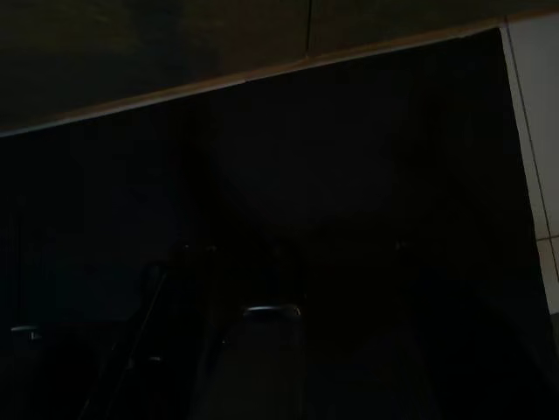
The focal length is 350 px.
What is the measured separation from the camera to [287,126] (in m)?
0.684

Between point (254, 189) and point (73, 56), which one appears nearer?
point (73, 56)

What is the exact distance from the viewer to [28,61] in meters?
0.451

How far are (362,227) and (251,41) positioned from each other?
1.245ft

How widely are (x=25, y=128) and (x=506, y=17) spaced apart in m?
0.893

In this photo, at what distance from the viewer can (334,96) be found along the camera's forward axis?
0.678 meters

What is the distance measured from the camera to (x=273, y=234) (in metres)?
0.686

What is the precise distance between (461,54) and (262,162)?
0.425m

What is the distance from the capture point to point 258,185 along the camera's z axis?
2.263ft

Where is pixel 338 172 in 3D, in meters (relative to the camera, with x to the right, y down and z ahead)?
(0.112, -0.053, 0.681)

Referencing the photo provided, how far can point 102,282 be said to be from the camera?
70.2 centimetres

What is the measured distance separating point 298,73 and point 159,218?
0.390m

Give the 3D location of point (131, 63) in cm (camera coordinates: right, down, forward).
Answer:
(-21.3, -19.5, 50.8)

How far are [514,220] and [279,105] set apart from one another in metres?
0.493

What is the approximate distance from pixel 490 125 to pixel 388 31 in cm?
27.7

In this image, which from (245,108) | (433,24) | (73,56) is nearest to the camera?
(73,56)

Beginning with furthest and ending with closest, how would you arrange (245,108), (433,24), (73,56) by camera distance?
(245,108), (433,24), (73,56)

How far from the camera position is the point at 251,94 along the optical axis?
0.687 m

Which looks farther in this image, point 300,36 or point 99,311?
point 99,311

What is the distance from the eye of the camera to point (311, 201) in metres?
0.684

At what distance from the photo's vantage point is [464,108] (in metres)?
0.666

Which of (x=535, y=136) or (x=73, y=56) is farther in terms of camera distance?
(x=535, y=136)

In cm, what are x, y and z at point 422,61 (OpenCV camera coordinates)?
(26.8, -26.0, 66.8)
